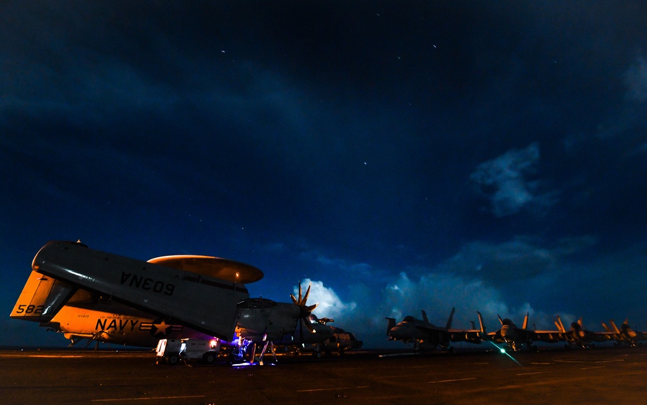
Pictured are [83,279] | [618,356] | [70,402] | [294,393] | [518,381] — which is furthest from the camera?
[618,356]

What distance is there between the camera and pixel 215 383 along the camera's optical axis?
11.6 m

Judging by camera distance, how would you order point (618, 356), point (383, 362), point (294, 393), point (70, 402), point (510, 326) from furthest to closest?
point (510, 326)
point (618, 356)
point (383, 362)
point (294, 393)
point (70, 402)

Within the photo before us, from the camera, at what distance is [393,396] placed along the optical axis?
9703 mm

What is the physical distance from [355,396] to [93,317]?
25356 mm

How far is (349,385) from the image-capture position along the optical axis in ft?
38.7

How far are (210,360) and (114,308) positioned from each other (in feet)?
36.0

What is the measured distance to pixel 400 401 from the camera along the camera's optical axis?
29.2 ft

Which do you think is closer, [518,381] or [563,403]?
[563,403]

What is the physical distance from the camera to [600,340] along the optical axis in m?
68.1

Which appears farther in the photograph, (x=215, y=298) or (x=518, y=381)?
(x=215, y=298)

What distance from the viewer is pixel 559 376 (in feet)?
51.0

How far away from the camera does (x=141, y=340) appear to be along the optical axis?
24.9 metres

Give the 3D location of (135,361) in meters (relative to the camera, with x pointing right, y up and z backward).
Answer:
(-13.16, -11.14, -21.02)

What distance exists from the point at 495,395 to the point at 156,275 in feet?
68.9

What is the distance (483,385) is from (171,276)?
20.1 m

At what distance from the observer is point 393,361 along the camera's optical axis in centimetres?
2381

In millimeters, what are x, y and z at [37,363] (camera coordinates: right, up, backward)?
(-17625, -9878, -18484)

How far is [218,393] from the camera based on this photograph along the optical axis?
9.74 metres

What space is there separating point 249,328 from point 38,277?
14.3 meters

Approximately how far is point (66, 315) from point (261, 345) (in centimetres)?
1687

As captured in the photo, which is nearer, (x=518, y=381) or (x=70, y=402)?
(x=70, y=402)

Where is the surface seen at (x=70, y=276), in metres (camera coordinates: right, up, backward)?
(-16.20, -4.73, -19.25)
